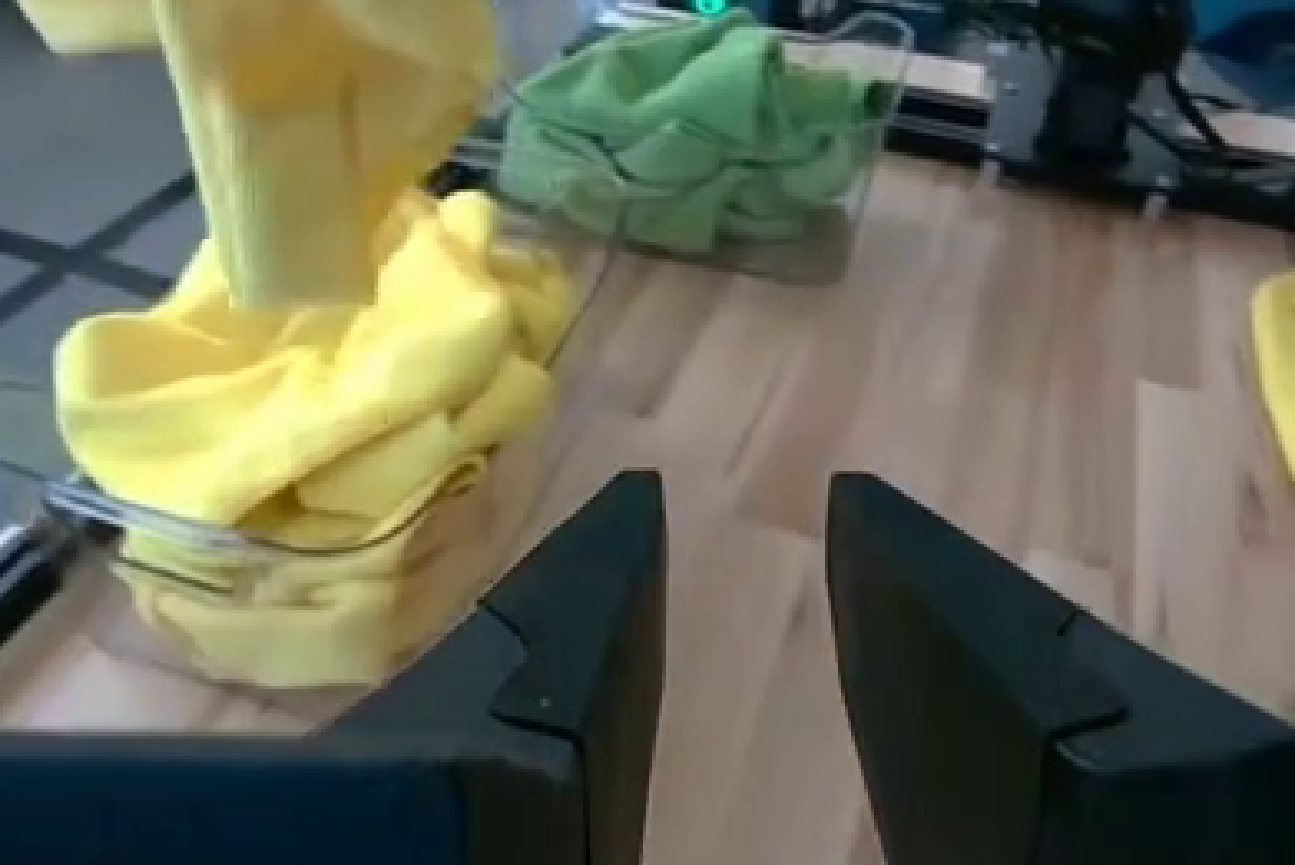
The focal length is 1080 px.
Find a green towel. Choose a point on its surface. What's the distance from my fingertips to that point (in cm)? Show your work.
Where the fingertips would meet: pixel (759, 528), depth ~ 11.0 cm
Green towel: pixel (687, 137), depth ~ 59.6 cm
Forward = object depth - fingertip depth = 59.6 - 11.0 = 48.6 cm
Right of the fingertips ~ 0.5 cm
Down from the fingertips ~ -13.2 cm
Total distance = sqrt(forward**2 + right**2 + down**2) = sqrt(48.6**2 + 0.5**2 + (-13.2)**2) = 50.4 cm
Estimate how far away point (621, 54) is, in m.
0.637
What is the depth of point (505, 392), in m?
0.371
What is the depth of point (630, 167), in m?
0.615
